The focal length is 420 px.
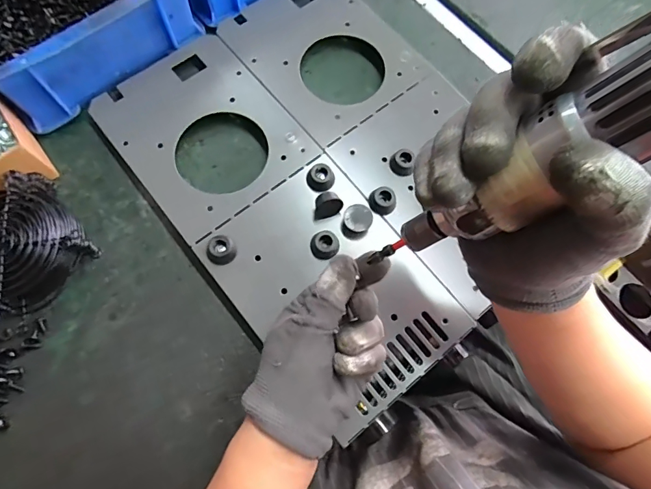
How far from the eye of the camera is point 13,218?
33.6 centimetres

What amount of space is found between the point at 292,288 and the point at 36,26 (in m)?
0.350

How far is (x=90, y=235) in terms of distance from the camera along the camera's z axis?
0.378 metres

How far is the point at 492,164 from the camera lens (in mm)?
167

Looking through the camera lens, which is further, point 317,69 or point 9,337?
point 317,69

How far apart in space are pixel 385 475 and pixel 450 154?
0.883 feet

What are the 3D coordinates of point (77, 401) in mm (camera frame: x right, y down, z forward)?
(-199, 126, 335)

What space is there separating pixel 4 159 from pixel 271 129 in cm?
22.4

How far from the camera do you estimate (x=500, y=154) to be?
16.5 cm

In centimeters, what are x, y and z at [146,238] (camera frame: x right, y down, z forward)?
(-16.3, -0.5, 37.8)

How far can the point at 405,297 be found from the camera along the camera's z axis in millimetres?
358

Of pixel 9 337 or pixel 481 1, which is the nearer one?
pixel 9 337

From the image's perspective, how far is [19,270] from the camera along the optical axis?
328 mm

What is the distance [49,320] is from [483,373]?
1.436ft

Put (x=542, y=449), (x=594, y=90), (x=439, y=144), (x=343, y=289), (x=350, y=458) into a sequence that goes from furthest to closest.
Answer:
(x=350, y=458) → (x=542, y=449) → (x=343, y=289) → (x=439, y=144) → (x=594, y=90)

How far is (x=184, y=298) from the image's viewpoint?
359 millimetres

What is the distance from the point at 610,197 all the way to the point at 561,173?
1.7cm

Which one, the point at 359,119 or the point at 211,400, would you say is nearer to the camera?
the point at 211,400

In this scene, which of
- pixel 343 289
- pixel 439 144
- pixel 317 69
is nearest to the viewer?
pixel 439 144

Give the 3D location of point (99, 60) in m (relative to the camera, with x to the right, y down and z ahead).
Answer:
(-0.209, -0.170, 0.386)

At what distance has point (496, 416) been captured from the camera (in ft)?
1.324

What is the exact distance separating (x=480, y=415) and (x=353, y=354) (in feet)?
0.729

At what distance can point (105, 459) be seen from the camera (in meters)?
0.323
